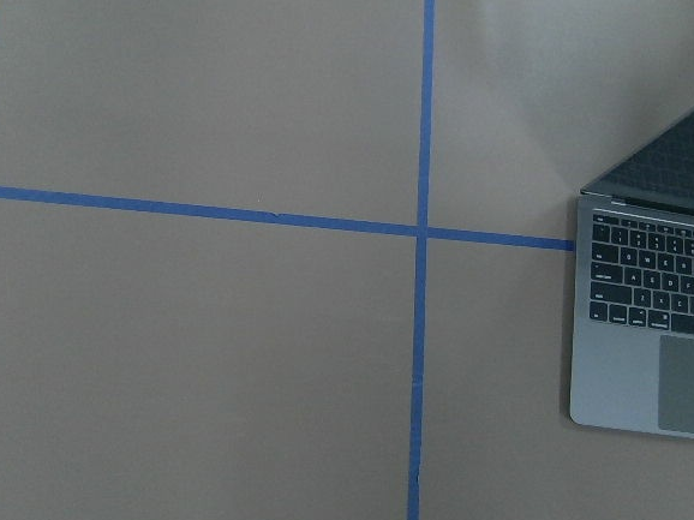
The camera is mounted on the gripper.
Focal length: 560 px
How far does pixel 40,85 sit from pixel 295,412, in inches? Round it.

14 inches

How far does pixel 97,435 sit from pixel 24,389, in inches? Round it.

3 inches

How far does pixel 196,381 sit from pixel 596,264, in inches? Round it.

15 inches

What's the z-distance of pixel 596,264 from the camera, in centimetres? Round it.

52 centimetres

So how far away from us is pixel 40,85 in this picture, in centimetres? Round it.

48 centimetres

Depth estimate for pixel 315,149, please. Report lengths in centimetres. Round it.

51 centimetres

